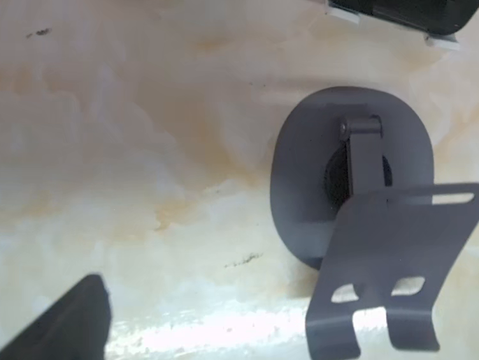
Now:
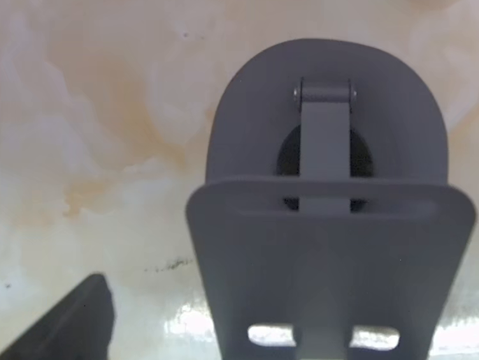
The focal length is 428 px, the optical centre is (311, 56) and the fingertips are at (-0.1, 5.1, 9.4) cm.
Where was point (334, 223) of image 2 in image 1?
[413, 211]
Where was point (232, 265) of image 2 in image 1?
[349, 244]
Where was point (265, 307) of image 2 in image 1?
[355, 271]
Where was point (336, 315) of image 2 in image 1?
[393, 272]
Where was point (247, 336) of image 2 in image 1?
[331, 296]
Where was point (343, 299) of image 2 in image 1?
[403, 260]
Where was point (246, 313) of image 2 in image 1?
[342, 277]
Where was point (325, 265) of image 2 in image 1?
[400, 238]
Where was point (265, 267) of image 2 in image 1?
[366, 243]
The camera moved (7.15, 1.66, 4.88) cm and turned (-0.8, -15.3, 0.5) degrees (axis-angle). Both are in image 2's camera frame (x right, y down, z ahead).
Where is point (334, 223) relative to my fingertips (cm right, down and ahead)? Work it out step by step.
Same point in image 1: (413, 211)
Lens distortion: small
Without the rotation = (413, 211) rotated by (0.8, 15.3, -0.5) degrees = (546, 219)
Parallax in x = 546 - 334 = 212 px
Pixels from centre = 546 - 311 = 235 px
Depth = (focal length * move right - pixels from centre * move ahead) / parallax = (428 * 7.15 - 235 * 4.88) / 212 = (3060.2 - 1146.8) / 212 = 1913.4 / 212 = 9.0 cm
Right of the camera ≈ 0.5 cm
Down from the camera ≈ 3.3 cm
Offset = (right, down, depth) - fingertips = (0.5, 3.3, 9.0) - (-0.1, 5.1, 9.4) = (0.6, -1.8, -0.4) cm
Between the fingers? maybe
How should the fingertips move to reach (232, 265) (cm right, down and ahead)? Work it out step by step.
Same point in image 1: (349, 244)
Lens distortion: small
Without the rotation = (349, 244) rotated by (0.8, 15.3, -0.5) degrees = (471, 248)
Parallax in x = 471 - 232 = 239 px
Pixels from centre = 471 - 311 = 160 px
Depth = (focal length * move right - pixels from centre * move ahead) / parallax = (428 * 7.15 - 160 * 4.88) / 239 = (3060.2 - 780.8) / 239 = 2279.4 / 239 = 9.5 cm
Right of the camera ≈ -1.8 cm
Down from the camera ≈ 4.3 cm
Offset = (right, down, depth) - fingertips = (-1.8, 4.3, 9.5) - (-0.1, 5.1, 9.4) = (-1.7, -0.8, 0.1) cm
Between the fingers? yes
